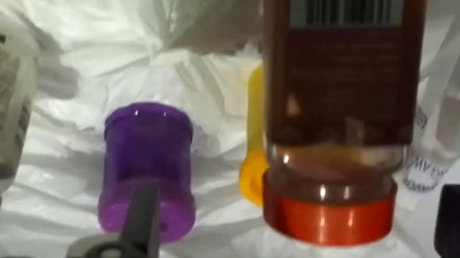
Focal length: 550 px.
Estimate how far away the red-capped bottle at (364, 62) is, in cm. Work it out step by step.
Physical span ≈ 4.4 cm
Edges: (264, 52), (419, 68)
Apparent span = √((419 - 264)² + (68 - 52)²) = 156 px
Distance from the camera = focal length · physical span / apparent span = 550 · 4.4 / 156 = 15.5 cm
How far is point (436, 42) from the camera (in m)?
0.209
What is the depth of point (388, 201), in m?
0.171
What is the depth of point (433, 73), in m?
0.214
